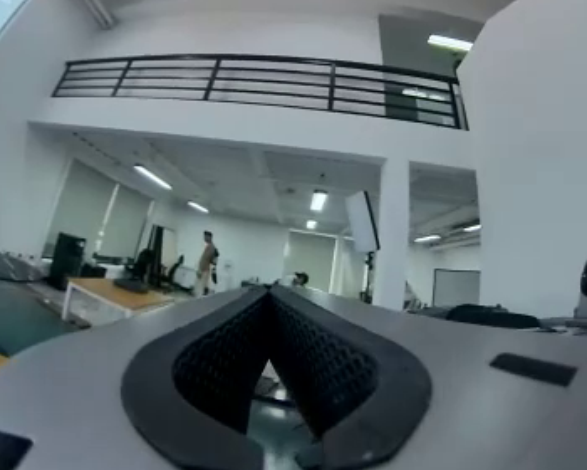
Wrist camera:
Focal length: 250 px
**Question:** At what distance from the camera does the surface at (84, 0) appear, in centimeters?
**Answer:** 217.4 cm

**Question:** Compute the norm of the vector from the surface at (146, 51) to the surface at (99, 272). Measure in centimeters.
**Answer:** 444.0 cm

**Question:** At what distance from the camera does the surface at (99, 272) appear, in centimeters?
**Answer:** 455.8 cm

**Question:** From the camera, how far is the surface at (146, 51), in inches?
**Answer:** 105.8 in

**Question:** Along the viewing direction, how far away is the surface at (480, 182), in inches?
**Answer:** 83.5 in

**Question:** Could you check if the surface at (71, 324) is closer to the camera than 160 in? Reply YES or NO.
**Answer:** YES

